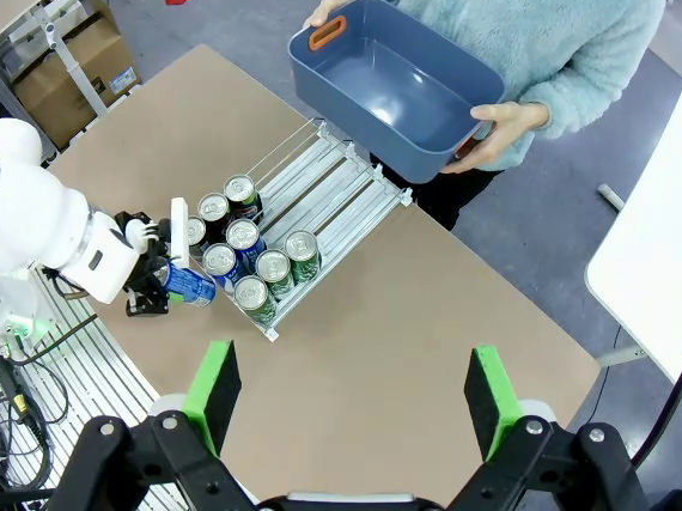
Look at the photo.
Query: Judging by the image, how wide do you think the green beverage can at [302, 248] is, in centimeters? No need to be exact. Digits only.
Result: 4
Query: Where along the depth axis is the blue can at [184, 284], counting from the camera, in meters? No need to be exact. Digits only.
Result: 0.58
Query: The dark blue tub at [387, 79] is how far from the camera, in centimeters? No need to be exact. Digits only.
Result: 69
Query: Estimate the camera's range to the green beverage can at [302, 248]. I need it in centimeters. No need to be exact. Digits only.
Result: 65
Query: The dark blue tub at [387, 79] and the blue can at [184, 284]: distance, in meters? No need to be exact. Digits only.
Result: 0.46
